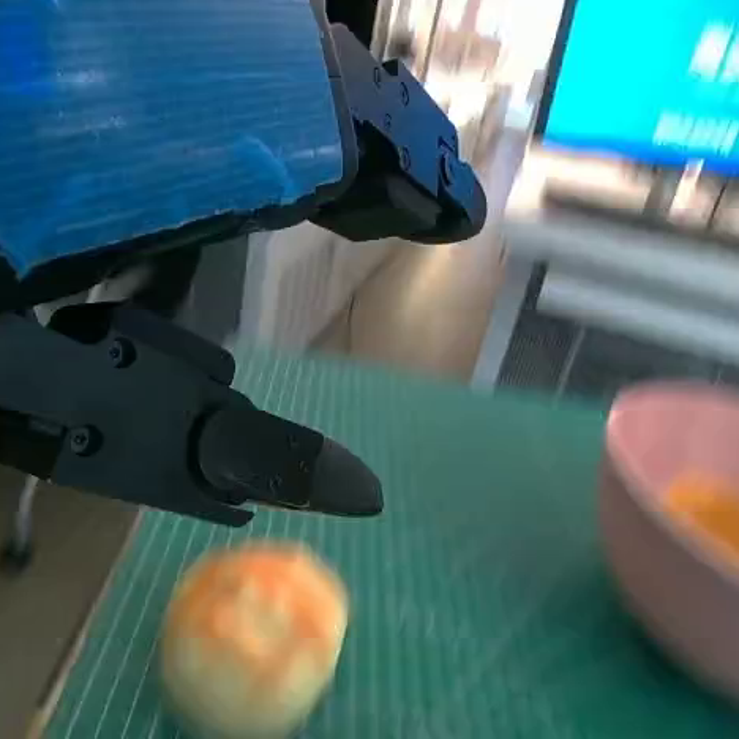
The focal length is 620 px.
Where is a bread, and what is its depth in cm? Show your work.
Location: (253, 632)
Opposite edges: (161, 640), (341, 640)
Size in the image = 341 − 161 = 180 px
Actual size ≈ 6.8 cm
Distance from the camera = focal length × actual size / size in the image = 620 × 6.8 / 180 = 23.4 cm
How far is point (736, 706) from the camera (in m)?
0.295
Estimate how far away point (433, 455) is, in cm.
43.4
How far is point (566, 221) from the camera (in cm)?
95.2
